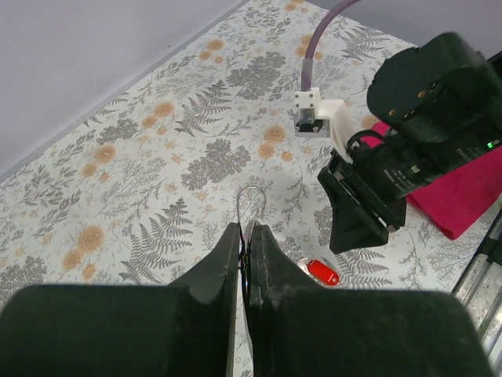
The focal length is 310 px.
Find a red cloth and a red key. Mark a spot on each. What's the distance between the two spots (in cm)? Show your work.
Red cloth: at (459, 196), depth ≈ 46.2 cm
Red key: at (318, 269), depth ≈ 43.9 cm
Difference in the image plane ≈ 24.5 cm
Depth difference = 46.2 - 43.9 = 2.3 cm
Straight-line distance = sqrt(difference in the image plane^2 + depth difference^2) = sqrt(24.5^2 + 2.3^2) = 24.6 cm
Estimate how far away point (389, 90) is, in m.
0.225
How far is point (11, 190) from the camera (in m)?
0.561
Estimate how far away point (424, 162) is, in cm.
27.0
